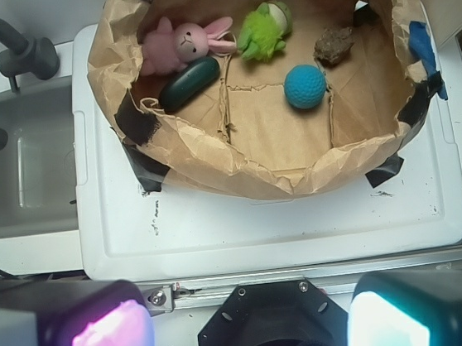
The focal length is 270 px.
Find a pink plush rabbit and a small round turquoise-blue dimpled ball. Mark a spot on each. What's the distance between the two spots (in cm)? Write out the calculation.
Pink plush rabbit: at (177, 44), depth ≈ 25.1 cm
Small round turquoise-blue dimpled ball: at (305, 88), depth ≈ 24.3 cm
Gap across the image ≈ 12.6 cm
Depth gap = 25.1 − 24.3 = 0.8 cm
Distance = √(gap across the image² + depth gap²) = √(12.6² + 0.8²) = 12.6 cm
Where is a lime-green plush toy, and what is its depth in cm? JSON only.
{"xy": [267, 31], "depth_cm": 25.6}
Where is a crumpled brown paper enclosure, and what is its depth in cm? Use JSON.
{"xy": [238, 163], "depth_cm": 15.8}
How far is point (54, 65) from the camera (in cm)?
30.5
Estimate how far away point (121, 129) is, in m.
0.168
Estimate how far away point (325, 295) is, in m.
0.249
